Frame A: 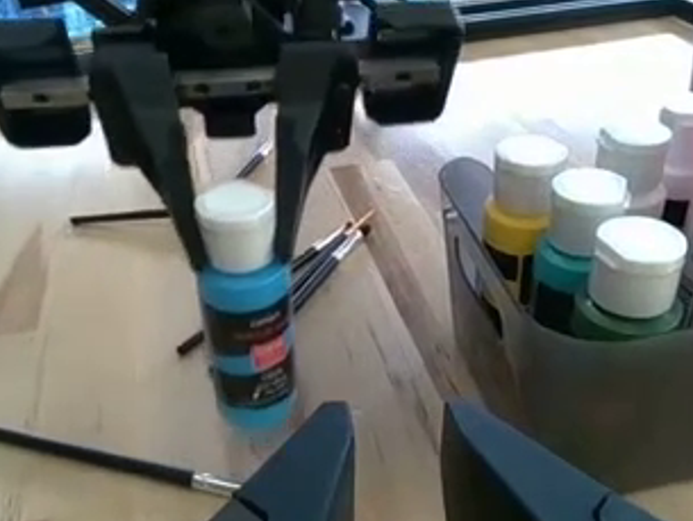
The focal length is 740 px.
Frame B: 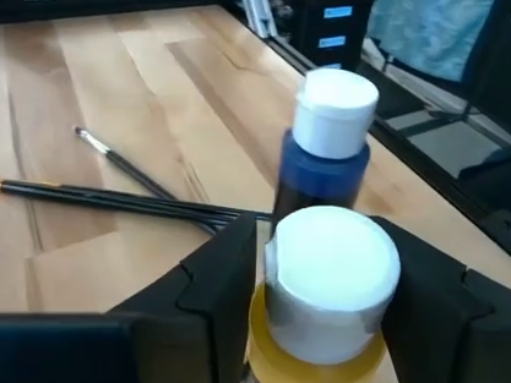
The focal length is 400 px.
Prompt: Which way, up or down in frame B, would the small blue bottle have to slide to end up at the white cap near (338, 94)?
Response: up

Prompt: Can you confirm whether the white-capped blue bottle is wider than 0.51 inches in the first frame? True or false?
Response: true

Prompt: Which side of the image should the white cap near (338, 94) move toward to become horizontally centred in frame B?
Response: left

